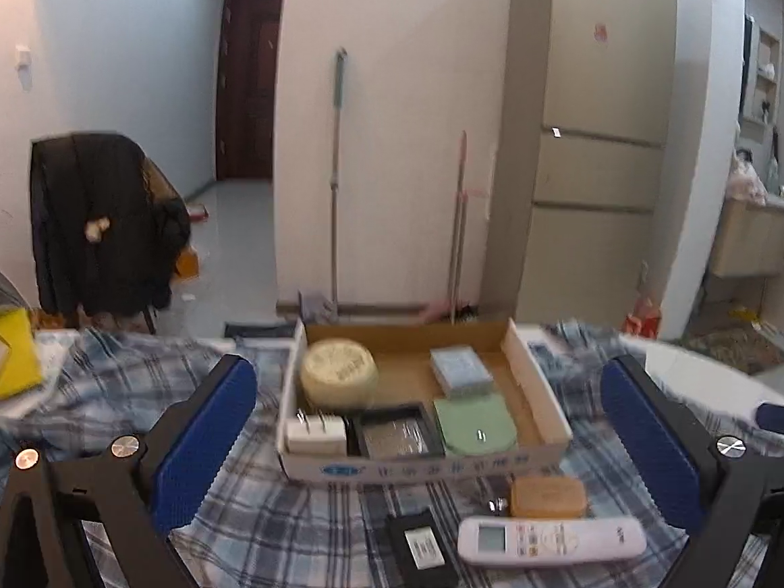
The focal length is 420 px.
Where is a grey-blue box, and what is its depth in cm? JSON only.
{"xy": [461, 369], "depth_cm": 40.9}
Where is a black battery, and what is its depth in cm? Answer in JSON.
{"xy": [422, 553], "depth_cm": 22.0}
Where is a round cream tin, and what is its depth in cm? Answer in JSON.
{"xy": [339, 370], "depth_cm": 35.7}
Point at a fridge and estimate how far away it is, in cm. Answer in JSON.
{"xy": [592, 106], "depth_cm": 125.2}
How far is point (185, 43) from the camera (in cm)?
286.8
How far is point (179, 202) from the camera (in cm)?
129.2
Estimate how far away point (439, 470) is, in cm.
29.3
